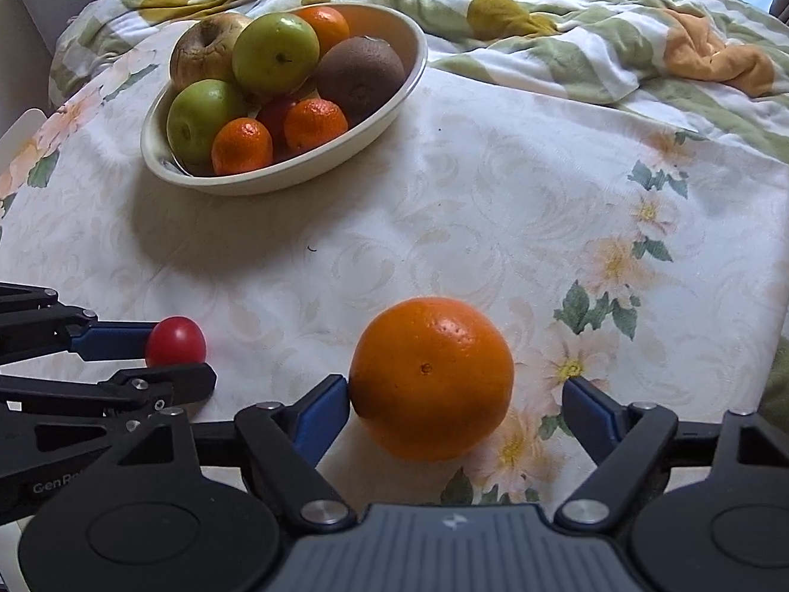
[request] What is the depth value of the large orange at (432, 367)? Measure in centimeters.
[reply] 11.9 centimeters
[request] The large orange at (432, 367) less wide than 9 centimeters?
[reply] yes
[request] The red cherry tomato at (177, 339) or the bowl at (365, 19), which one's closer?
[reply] the red cherry tomato
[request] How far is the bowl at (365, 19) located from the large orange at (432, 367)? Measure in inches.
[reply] 10.8 inches
